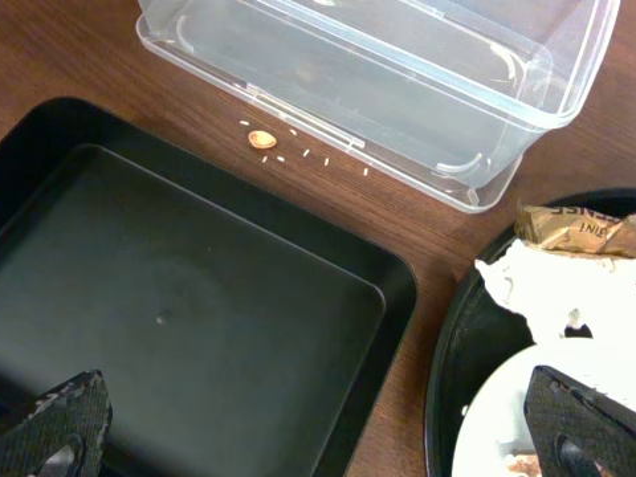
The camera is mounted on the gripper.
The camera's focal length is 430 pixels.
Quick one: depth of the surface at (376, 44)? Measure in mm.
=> 239 millimeters
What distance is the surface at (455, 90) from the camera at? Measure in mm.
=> 237 millimeters
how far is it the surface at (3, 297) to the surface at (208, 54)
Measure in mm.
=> 227 millimeters
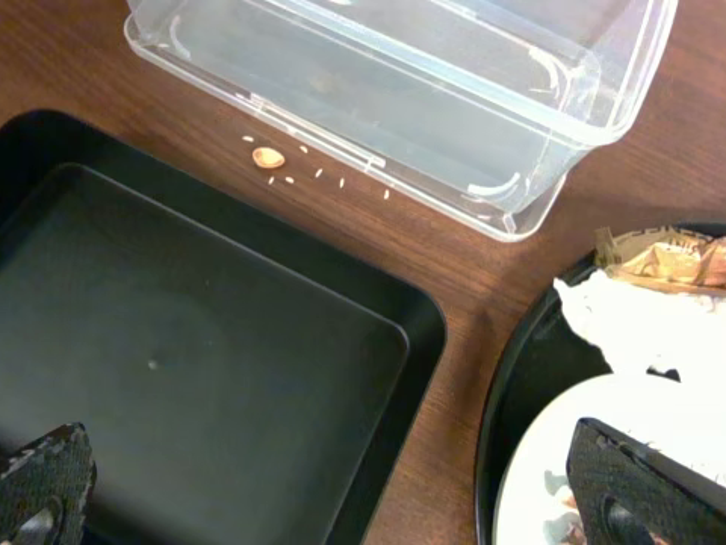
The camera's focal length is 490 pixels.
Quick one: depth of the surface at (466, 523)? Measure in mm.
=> 261 millimeters
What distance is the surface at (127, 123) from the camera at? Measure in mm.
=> 320 millimeters
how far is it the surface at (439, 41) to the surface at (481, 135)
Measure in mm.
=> 148 millimeters
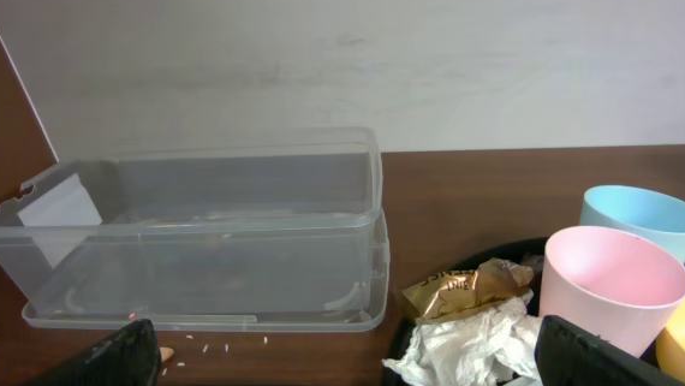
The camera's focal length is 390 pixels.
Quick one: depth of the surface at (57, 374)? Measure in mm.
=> 66 millimeters
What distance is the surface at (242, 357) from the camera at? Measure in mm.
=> 297 millimeters
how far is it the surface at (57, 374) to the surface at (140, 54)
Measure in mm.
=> 618 millimeters
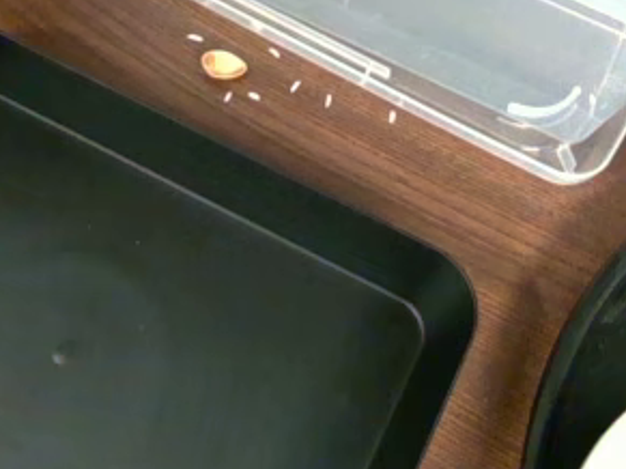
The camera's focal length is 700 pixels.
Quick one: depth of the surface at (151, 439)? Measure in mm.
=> 264 millimeters
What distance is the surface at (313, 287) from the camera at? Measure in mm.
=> 290 millimeters
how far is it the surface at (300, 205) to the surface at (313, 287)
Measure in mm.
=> 36 millimeters
